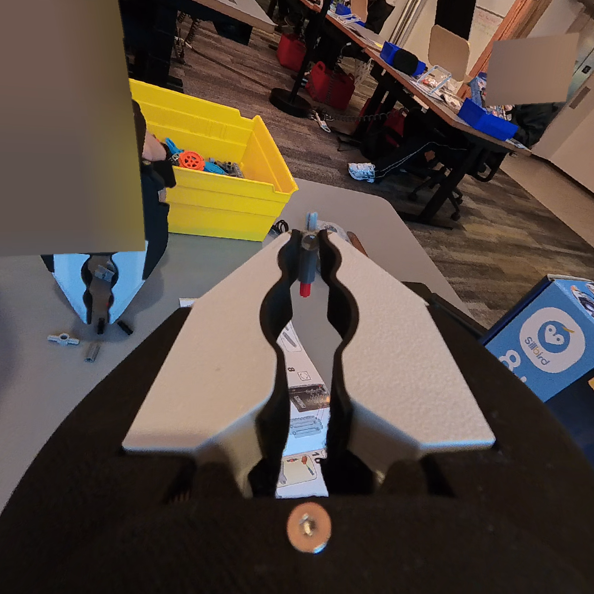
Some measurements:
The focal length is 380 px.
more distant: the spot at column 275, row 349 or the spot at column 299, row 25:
The spot at column 299, row 25
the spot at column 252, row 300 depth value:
0.10 m
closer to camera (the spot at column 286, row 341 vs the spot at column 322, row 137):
The spot at column 286, row 341
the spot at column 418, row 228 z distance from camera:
2.51 m
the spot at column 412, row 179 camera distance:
3.15 m
